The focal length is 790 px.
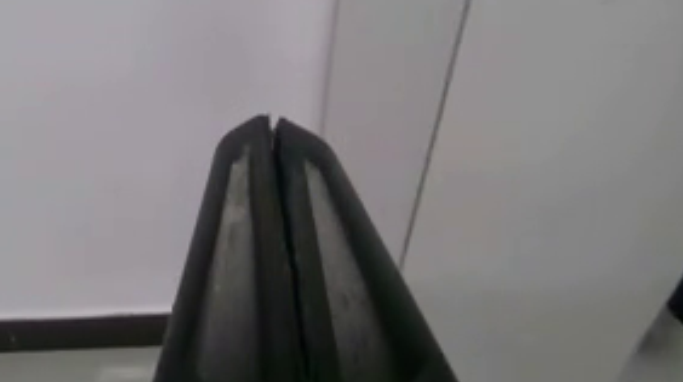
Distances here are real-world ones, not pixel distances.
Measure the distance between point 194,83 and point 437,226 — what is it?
284mm

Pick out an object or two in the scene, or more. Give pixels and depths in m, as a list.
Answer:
- cabinet (599, 194): 0.529 m

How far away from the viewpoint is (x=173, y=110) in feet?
2.308

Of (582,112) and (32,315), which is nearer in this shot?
(582,112)

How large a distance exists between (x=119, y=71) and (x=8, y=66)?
96 millimetres

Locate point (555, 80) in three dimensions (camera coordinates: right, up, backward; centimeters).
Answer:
(11.3, 6.0, -45.1)

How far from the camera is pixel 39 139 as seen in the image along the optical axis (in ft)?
2.280

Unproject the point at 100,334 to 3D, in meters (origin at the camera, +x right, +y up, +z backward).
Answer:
(-0.284, -0.169, -0.888)

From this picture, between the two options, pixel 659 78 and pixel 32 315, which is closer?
pixel 659 78

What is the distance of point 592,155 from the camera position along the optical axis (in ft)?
1.645

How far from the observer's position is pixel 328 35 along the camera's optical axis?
68.3 cm

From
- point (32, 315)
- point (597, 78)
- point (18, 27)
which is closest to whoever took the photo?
point (597, 78)

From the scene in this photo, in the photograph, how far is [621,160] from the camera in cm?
51.1

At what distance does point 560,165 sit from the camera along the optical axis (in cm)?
50.0

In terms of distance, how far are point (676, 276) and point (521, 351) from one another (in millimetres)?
125

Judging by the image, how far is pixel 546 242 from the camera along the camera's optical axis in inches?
21.77

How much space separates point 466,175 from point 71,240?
0.470 meters

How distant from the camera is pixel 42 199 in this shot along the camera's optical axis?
0.746 m
